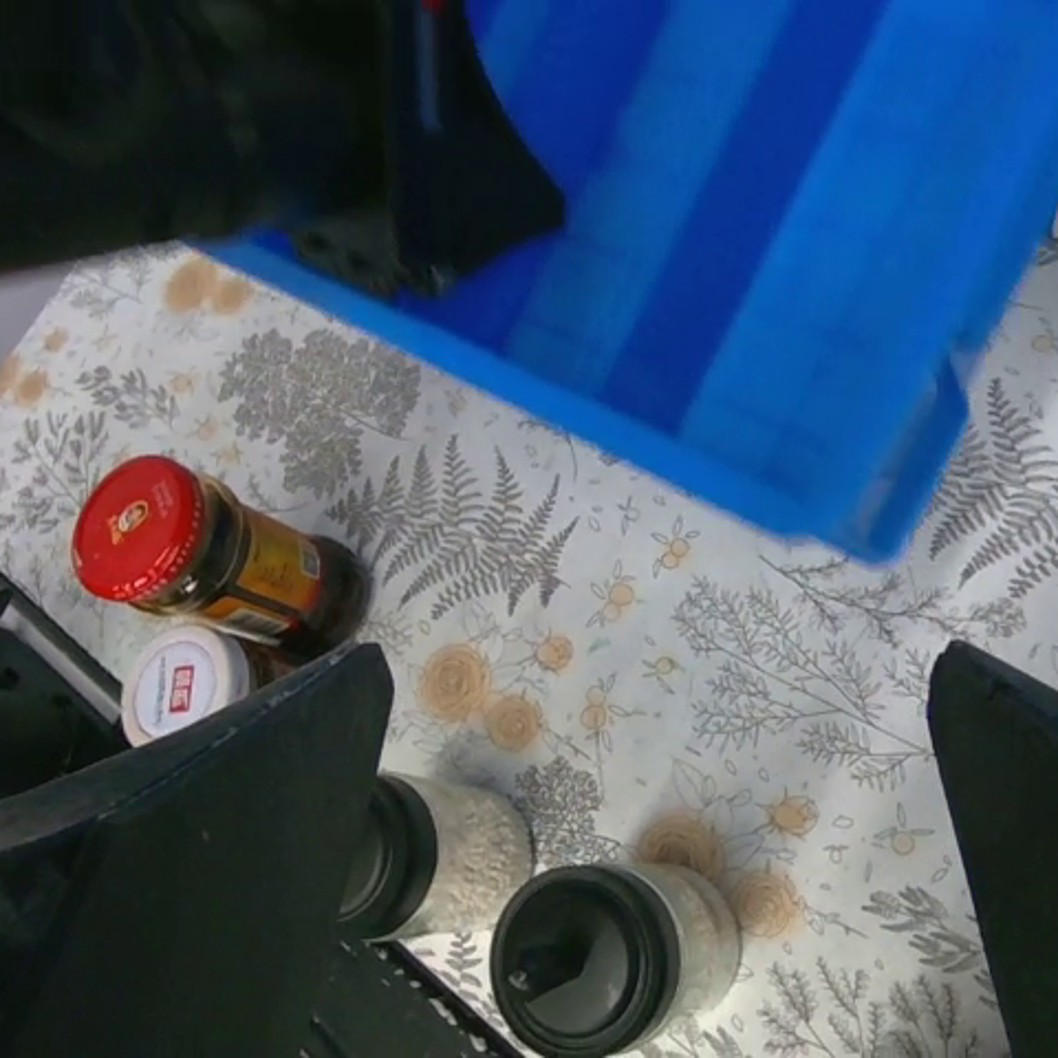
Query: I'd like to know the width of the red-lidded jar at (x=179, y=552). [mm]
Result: About 55 millimetres.
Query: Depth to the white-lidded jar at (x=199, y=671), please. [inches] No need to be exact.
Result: Looks like 16 inches.
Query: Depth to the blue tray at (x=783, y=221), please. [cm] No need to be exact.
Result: Estimated at 33 centimetres.
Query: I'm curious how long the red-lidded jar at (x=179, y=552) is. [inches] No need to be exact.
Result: Around 6 inches long.
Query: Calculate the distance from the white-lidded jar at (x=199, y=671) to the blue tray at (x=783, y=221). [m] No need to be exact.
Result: Estimated: 0.31 metres.
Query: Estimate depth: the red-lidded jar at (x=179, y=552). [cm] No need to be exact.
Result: Close to 39 centimetres.
